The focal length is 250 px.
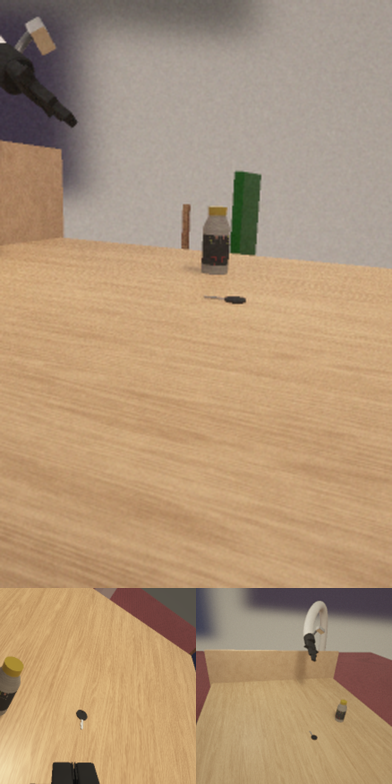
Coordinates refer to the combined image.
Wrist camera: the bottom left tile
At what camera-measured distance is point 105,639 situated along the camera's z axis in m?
0.854

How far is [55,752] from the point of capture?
446 millimetres

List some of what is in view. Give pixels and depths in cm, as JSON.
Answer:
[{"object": "key", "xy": [81, 717], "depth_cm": 54.4}, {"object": "bottle", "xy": [3, 686], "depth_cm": 38.1}]

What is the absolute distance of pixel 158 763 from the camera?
1.946ft

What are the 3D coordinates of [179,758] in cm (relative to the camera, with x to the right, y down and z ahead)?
(20.5, 18.7, 65.5)

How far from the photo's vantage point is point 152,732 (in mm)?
663

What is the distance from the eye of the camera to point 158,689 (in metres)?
0.834

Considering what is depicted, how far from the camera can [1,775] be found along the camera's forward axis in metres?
0.356

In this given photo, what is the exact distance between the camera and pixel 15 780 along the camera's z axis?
365 mm

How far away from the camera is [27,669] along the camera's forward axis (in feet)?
1.806
